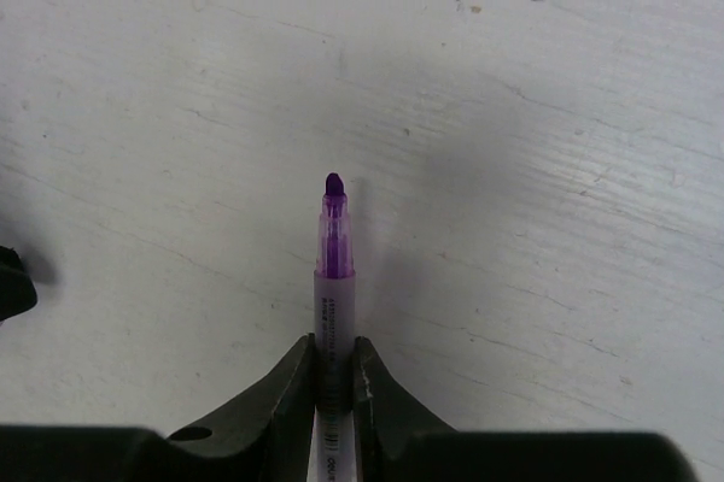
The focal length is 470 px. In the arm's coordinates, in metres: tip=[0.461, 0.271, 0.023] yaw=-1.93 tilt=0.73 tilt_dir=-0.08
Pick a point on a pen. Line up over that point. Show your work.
Pen: pixel (334, 274)
Going straight down, the gripper lands at: (338, 345)
Gap right in the image ~ 0.007 m
Gap up in the image ~ 0.028 m
Image right, in the arm's axes = (cos(yaw), sin(yaw)) = (cos(-1.93), sin(-1.93)) = (-0.352, -0.936)
Image up, in the arm's axes = (-sin(yaw), cos(yaw)) = (0.936, -0.352)
Move = gap right * image right + gap up * image up = 0.007 * (-0.352, -0.936) + 0.028 * (0.936, -0.352) = (0.024, -0.016) m
New position = tip + move = (0.461, 0.271) + (0.024, -0.016) = (0.485, 0.255) m
Distance to move = sqrt(0.024**2 + (-0.016)**2) = 0.029 m
Lined up to begin with (within 0.02 m)? 0.029 >= 0.02, so no
